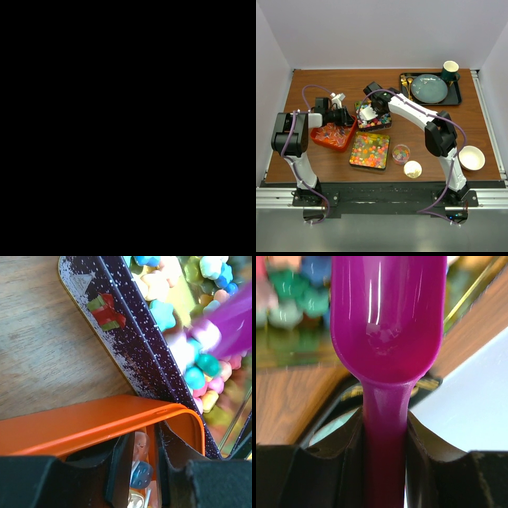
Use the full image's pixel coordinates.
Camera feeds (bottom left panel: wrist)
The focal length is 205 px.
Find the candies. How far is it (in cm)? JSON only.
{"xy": [162, 314], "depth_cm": 15.0}
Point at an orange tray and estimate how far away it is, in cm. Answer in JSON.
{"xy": [89, 421], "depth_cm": 9.1}
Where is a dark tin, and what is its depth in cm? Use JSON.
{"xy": [126, 345], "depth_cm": 11.6}
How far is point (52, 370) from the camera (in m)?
0.117
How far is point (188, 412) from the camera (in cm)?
11.1
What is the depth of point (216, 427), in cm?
18.6
